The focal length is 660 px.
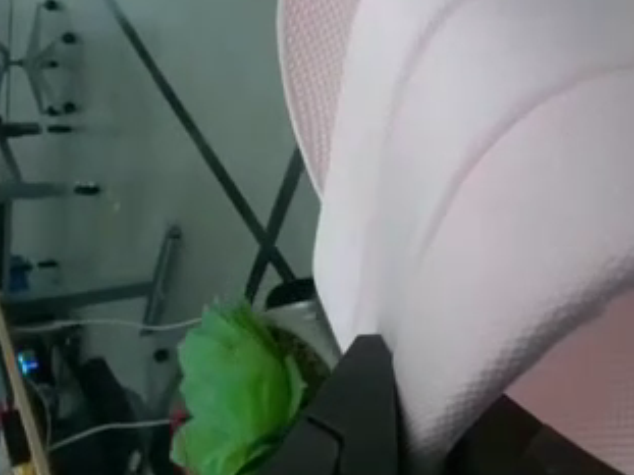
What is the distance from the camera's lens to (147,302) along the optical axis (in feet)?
9.683

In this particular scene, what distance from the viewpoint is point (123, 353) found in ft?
10.720

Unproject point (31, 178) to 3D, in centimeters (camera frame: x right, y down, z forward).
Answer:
(-187.3, -38.5, 445.4)

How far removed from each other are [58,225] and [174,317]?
66.33 inches

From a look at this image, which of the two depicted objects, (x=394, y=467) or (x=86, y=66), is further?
(x=86, y=66)

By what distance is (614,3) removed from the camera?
0.342ft

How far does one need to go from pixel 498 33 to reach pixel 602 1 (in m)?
0.018

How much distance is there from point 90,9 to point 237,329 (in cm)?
335.1

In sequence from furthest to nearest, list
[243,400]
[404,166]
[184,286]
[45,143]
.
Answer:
[45,143]
[184,286]
[243,400]
[404,166]

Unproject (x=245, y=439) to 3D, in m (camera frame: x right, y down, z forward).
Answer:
(-0.028, 0.081, 0.264)

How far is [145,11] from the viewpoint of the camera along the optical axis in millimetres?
2763

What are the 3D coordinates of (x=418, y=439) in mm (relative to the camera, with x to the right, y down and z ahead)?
(12, 24, 77)

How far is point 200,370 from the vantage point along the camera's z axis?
30.2 centimetres

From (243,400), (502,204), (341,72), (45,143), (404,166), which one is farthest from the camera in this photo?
(45,143)

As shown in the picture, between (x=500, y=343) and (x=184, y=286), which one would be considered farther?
(x=184, y=286)

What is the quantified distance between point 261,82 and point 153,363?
149.6 cm

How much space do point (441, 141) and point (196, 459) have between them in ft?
0.763

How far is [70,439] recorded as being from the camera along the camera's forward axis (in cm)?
218.0

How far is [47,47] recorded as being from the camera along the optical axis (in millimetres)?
3635

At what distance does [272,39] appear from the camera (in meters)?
2.032

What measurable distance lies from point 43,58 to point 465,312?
402.4 centimetres

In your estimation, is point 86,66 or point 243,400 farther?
point 86,66

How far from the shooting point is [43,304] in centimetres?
265.4
